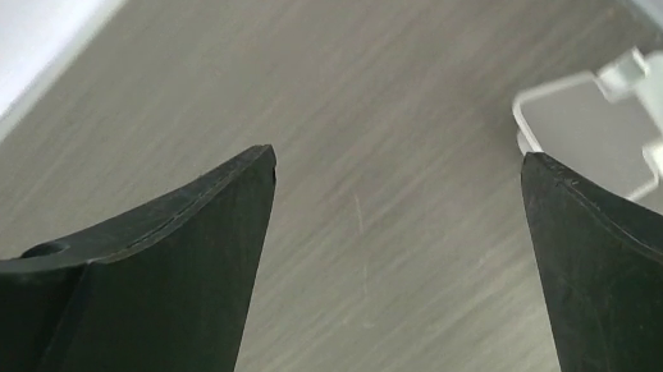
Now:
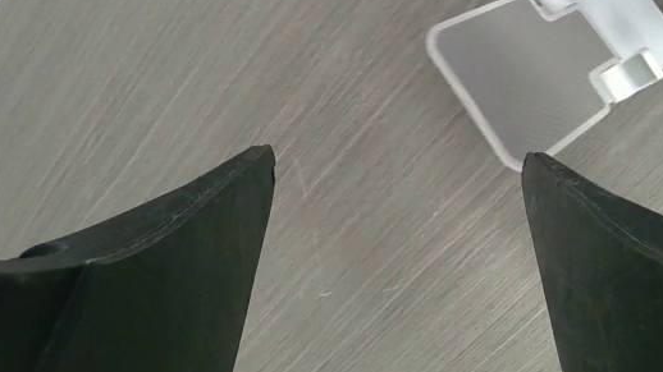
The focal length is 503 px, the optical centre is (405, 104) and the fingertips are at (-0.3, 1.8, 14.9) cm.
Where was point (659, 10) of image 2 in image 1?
out of view
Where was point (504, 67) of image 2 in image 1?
[574, 137]
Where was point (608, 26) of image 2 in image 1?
[660, 110]
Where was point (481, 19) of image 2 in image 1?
[557, 95]
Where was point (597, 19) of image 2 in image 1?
[650, 104]
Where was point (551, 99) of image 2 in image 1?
[610, 167]
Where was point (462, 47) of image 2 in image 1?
[541, 116]
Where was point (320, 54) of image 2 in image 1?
[392, 104]
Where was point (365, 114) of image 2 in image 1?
[427, 162]
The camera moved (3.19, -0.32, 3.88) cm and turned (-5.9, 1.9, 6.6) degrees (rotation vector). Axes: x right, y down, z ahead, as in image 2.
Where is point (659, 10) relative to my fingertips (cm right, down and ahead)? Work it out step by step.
Match in image 1: out of view, so can't triangulate
Depth by eye ≈ 25.9 cm
Right of the camera = (x − centre x) × depth ÷ focal length = (659 − 405) × 25.9 ÷ 503 = 13.1 cm
Down from the camera = (y − centre y) × depth ÷ focal length = (10 − 104) × 25.9 ÷ 503 = -4.8 cm
From the fingertips = (right, down, depth) − fingertips = (13.1, -4.8, 25.9) − (-0.3, 1.8, 14.9) = (13.4, -6.6, 11.0) cm
Between the fingers? no
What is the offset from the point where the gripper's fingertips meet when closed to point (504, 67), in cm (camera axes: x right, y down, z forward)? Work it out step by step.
Match in image 1: (574, 137)
Lens distortion: small
Without the rotation = (574, 137) rotated by (5.9, -1.9, -6.6) degrees = (555, 67)
Disparity in x = 555 − 504 = 51 px
Pixels from centre = 555 − 405 = 150 px
Depth = (focal length × move right − pixels from centre × move ahead) ÷ disparity = (503 × 3.19 − 150 × 3.88) ÷ 51 = (1604.57 − 582) ÷ 51 = 1022.57 ÷ 51 = 20.1 cm
Right of the camera = (x − centre x) × depth ÷ focal length = (504 − 405) × 20.1 ÷ 503 = 4.0 cm
Down from the camera = (y − centre y) × depth ÷ focal length = (67 − 104) × 20.1 ÷ 503 = -1.5 cm
From the fingertips = (right, down, depth) − fingertips = (4.0, -1.5, 20.1) − (-0.3, 1.8, 14.9) = (4.3, -3.3, 5.2) cm
Between the fingers? no
